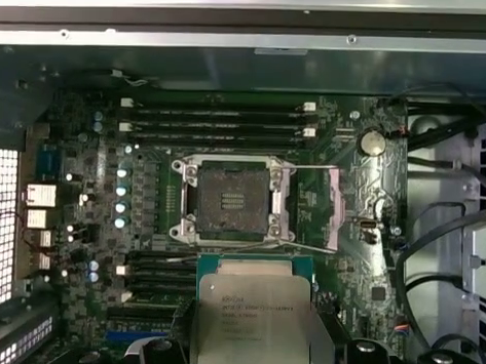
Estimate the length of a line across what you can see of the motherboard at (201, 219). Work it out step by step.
Actual size ≈ 28.9 cm
Edge pixels: (52, 219), (403, 219)
Size in the image = 403 - 52 = 351 px
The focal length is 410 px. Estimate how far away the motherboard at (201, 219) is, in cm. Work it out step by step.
Depth = focal length × actual size / size in the image = 410 × 28.9 / 351 = 33.8 cm
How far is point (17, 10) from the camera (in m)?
0.20
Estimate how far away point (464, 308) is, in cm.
34.2
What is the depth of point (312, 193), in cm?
33.7
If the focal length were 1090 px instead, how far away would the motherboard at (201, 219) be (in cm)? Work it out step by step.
Depth = focal length × actual size / size in the image = 1090 × 28.9 / 351 = 89.7 cm
